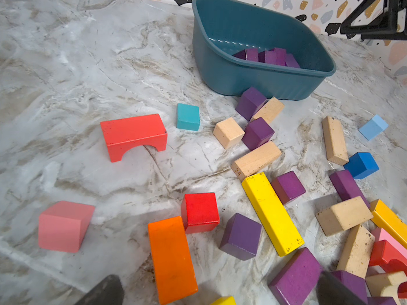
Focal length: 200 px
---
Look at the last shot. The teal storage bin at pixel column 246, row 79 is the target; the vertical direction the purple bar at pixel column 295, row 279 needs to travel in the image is up.
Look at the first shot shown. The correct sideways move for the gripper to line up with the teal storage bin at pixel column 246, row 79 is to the right.
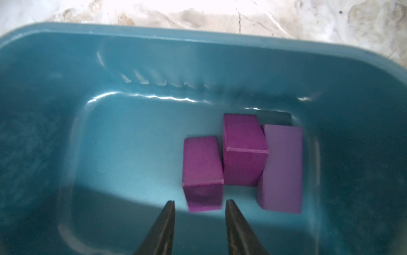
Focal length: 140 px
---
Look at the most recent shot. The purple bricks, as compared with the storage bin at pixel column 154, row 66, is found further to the right in the image.
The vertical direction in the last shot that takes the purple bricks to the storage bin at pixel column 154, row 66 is up.
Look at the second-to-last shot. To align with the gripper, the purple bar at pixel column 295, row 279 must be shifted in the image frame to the left.
